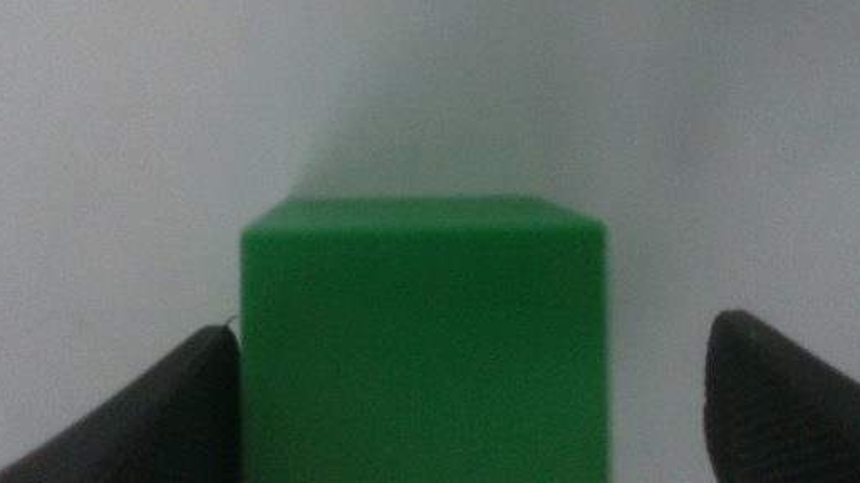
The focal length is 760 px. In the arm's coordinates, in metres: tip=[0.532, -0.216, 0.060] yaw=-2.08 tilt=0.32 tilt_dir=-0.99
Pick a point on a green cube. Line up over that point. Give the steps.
Green cube: pixel (423, 336)
Going straight down, the gripper lands at: (474, 379)
Gap right in the image ≈ -0.009 m
Gap up in the image ≈ 0.010 m
Image right, in the arm's axes = (cos(yaw), sin(yaw)) = (cos(-2.08), sin(-2.08)) = (-0.487, -0.873)
Image up, in the arm's axes = (-sin(yaw), cos(yaw)) = (0.873, -0.487)
Move = gap right · image right + gap up · image up = -0.009 · (-0.487, -0.873) + 0.010 · (0.873, -0.487) = (0.013, 0.003) m
Target = tip + move = (0.532, -0.216) + (0.013, 0.003) = (0.545, -0.213) m
Length of the move = √(0.013² + 0.003²) = 0.013 m
Lined up already (within 0.02 m)? 0.013 < 0.02, so yes
